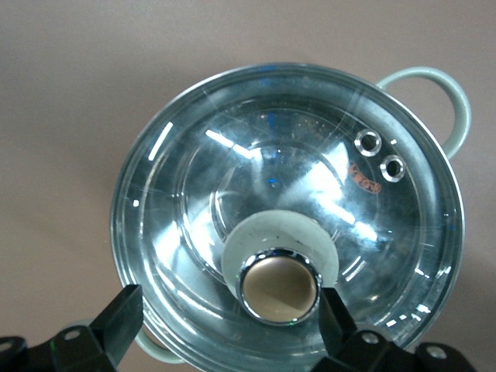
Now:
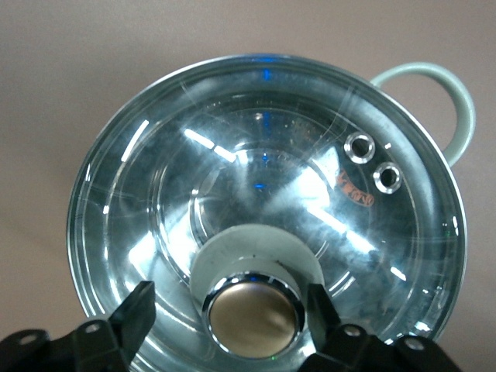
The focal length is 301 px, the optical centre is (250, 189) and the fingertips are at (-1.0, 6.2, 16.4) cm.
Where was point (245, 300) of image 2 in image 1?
[273, 272]
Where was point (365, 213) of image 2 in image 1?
[373, 199]
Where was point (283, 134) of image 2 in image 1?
[296, 132]
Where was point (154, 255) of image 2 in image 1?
[179, 245]
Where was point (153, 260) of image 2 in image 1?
[180, 250]
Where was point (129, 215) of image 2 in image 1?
[159, 208]
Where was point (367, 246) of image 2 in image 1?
[376, 229]
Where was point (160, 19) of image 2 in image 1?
[182, 28]
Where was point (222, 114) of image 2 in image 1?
[241, 115]
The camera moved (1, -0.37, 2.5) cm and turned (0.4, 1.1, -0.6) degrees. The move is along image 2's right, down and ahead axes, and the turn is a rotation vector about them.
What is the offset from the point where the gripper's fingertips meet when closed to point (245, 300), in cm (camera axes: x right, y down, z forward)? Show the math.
Same point in image 1: (273, 272)
Lens distortion: small
Without the rotation = (273, 272) rotated by (-0.4, -1.1, 0.6) degrees = (266, 274)
Parallax in y = 274 - 300 = -26 px
Pixels from centre = 274 - 189 = 85 px
Depth = (focal length * move down - pixels from centre * move ahead) / parallax = (301 * (-0.37) - 85 * 2.5) / (-26) = (-111.37 - 212.5) / (-26) = -323.87 / (-26) = 12.5 cm
Right of the camera = (x - centre x) * depth / focal length = (245 - 250) * 12.5 / 301 = -0.2 cm
Down from the camera = (y - centre y) * depth / focal length = (300 - 189) * 12.5 / 301 = 4.6 cm
Offset = (right, down, depth) - fingertips = (-0.2, 4.6, 12.5) - (-1.0, 6.2, 16.4) = (0.8, -1.6, -3.9) cm
Between the fingers? no
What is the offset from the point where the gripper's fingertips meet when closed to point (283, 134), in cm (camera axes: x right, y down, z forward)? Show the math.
Same point in image 1: (296, 132)
Lens distortion: small
Without the rotation = (296, 132) rotated by (-0.4, -1.1, 0.6) degrees = (291, 135)
Parallax in x = 291 - 283 = 8 px, too small to triangulate
Depth ~ 22.4 cm
Right of the camera = (x - centre x) * depth / focal length = (283 - 250) * 22.4 / 301 = 2.5 cm
Down from the camera = (y - centre y) * depth / focal length = (134 - 189) * 22.4 / 301 = -4.1 cm
Offset = (right, down, depth) - fingertips = (2.5, -4.1, 22.4) - (-1.0, 6.2, 16.4) = (3.5, -10.3, 6.0) cm
Between the fingers? no
